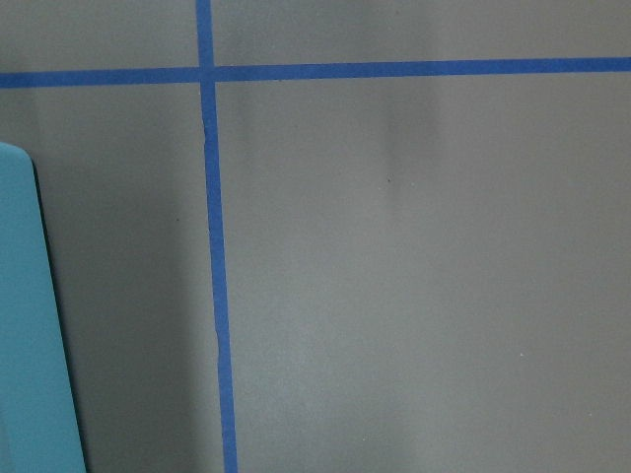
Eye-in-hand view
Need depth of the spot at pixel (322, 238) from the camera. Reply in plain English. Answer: It's 336 mm away.
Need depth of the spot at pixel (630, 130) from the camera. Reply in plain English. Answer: It's 340 mm away.
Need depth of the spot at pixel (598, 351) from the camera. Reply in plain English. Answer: It's 360 mm away.
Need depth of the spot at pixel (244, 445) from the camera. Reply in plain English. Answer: It's 352 mm away.
